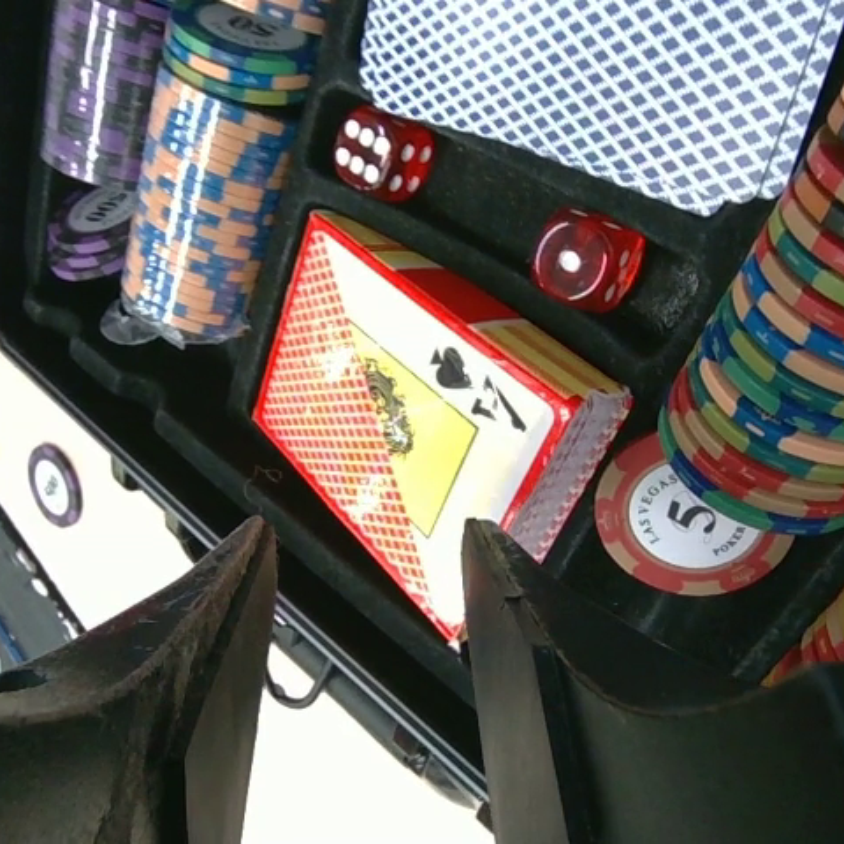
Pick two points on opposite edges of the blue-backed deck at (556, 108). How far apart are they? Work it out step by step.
True size ~ 8.8 cm
Edges: (384, 108), (811, 108)
Apparent size = 811 - 384 = 427 px
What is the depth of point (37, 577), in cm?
39.0
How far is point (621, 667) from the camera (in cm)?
7.7
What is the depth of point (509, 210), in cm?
18.0
